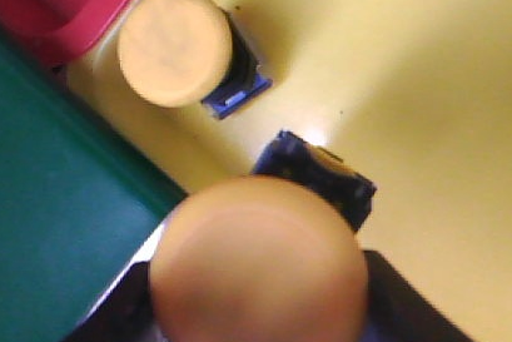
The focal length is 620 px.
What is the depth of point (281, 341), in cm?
10.0
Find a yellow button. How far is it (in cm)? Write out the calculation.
Pixel: (173, 44)
Edge pixels: (133, 88), (216, 6)
Span in pixels = sqrt((216 - 133)^2 + (88 - 6)^2) = 117 px
Actual span ≈ 3.8 cm
Depth = focal length * actual span / span in pixels = 620 * 3.8 / 117 = 20.1 cm
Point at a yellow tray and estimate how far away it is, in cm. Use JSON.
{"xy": [446, 6], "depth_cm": 25.2}
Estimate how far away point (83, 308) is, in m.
0.212
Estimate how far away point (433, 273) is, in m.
0.252
